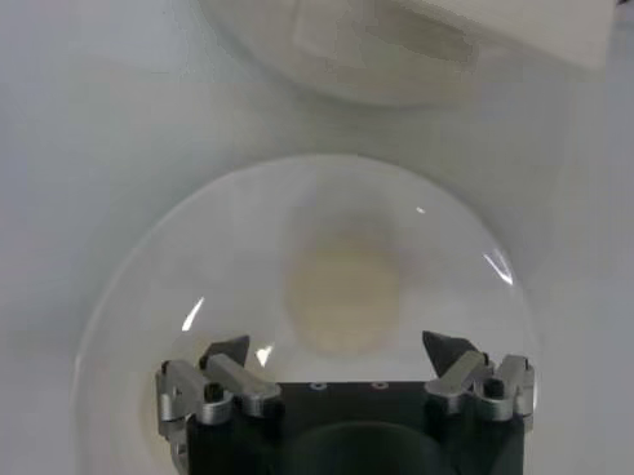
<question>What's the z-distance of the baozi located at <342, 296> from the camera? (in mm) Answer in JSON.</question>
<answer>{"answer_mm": 294}</answer>
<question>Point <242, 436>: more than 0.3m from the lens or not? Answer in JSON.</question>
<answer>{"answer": false}</answer>
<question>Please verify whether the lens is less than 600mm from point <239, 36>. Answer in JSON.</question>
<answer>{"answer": true}</answer>
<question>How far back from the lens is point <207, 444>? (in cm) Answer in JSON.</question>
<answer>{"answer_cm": 13.3}</answer>
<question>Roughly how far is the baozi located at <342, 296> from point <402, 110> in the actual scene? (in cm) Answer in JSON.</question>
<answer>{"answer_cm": 14.2}</answer>
